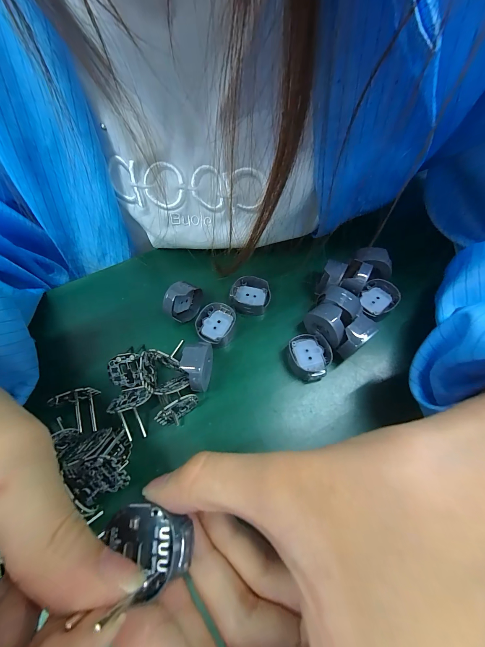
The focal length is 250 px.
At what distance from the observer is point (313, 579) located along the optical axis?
61 mm

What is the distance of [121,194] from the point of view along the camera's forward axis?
17.9 cm

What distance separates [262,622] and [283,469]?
1.95 inches

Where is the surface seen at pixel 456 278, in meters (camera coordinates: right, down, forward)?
(0.121, -0.026, 0.143)

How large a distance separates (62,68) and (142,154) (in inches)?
1.88

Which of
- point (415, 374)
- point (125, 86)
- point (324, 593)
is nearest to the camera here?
point (324, 593)

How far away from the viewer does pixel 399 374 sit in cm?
15.7

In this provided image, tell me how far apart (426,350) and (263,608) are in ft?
0.370

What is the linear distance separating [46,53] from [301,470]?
215 millimetres

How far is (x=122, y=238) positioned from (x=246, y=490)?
19.8cm

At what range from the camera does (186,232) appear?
0.628 ft

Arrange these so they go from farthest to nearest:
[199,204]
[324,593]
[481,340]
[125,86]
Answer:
[199,204]
[125,86]
[481,340]
[324,593]

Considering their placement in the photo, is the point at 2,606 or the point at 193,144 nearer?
the point at 2,606

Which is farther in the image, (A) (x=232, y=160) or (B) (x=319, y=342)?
(B) (x=319, y=342)

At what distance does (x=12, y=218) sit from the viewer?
0.623ft

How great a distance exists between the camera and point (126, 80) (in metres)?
0.132

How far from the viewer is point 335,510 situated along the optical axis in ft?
0.211

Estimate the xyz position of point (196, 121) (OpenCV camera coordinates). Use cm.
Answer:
(-2.6, -11.1, 13.9)

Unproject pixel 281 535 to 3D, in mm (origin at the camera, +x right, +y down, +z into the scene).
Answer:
(10, 57, 67)

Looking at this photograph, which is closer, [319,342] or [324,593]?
[324,593]

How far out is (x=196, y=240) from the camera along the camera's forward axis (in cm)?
19.4

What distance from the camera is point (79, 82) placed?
5.24 inches

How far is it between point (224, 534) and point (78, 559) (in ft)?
0.153
